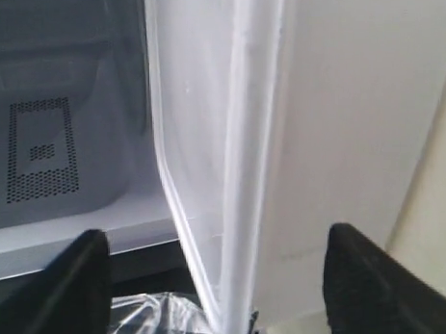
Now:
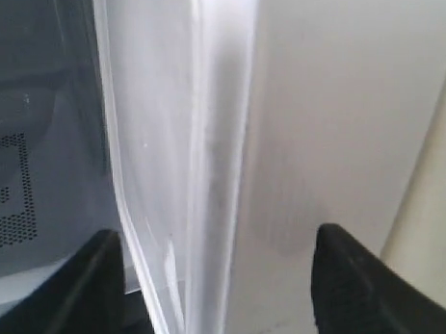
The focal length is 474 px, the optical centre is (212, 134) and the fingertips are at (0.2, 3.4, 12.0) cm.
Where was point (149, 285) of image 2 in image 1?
[188, 235]
